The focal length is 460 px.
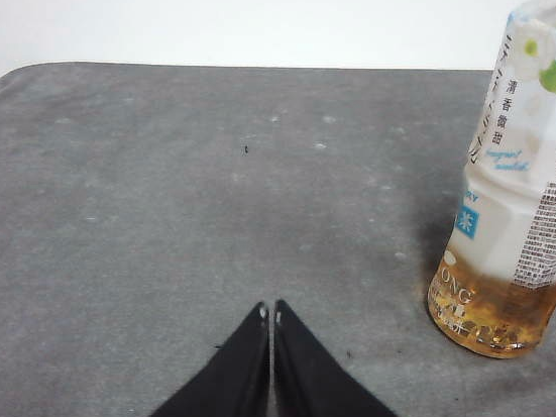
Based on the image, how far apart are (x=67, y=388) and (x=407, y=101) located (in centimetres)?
48.6

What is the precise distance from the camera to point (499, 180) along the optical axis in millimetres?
216

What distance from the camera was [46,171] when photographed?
1.331 feet

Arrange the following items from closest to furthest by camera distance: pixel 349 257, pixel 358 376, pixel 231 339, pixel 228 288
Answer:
pixel 231 339
pixel 358 376
pixel 228 288
pixel 349 257

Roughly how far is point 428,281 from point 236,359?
240mm

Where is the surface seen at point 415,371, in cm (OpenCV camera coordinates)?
(7.3, 8.7, 24.7)

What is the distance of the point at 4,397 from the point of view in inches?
8.89

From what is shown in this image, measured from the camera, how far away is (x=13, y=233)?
332 mm

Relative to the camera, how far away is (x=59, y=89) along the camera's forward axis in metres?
0.57

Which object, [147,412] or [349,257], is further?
[349,257]

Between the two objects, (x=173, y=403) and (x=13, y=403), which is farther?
(x=13, y=403)

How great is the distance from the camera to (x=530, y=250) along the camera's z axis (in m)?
0.22

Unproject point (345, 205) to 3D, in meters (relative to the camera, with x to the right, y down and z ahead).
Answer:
(0.055, -0.002, 0.375)

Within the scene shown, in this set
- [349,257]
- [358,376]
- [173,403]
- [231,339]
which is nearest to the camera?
[173,403]

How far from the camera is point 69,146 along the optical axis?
445 millimetres

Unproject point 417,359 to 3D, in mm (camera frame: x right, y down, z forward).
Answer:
(76, 83, 253)

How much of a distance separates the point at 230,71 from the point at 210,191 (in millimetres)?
321

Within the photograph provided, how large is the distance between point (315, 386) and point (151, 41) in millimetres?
649

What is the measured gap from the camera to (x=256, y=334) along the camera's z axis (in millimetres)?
101

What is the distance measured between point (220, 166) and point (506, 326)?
0.27m

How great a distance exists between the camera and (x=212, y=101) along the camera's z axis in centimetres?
55.3

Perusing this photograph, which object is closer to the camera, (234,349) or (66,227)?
(234,349)

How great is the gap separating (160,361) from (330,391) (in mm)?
189
